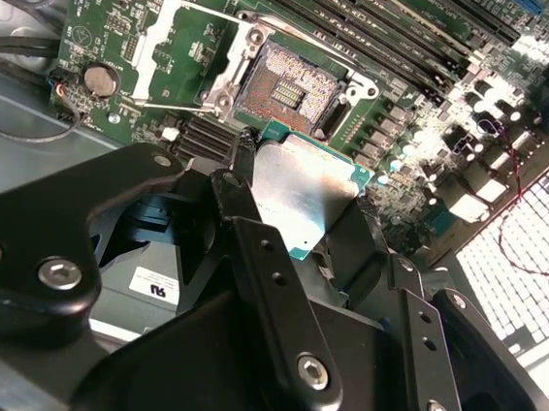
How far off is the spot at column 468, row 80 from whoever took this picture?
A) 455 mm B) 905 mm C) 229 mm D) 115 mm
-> C)
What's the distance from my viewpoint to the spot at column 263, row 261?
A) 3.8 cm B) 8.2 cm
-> B)
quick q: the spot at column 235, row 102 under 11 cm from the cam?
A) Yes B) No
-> B)
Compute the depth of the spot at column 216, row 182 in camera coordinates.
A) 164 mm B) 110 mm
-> B)
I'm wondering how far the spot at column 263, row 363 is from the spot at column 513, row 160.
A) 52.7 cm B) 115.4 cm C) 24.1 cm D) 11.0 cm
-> C)
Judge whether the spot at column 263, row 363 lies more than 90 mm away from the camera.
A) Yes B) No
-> B)
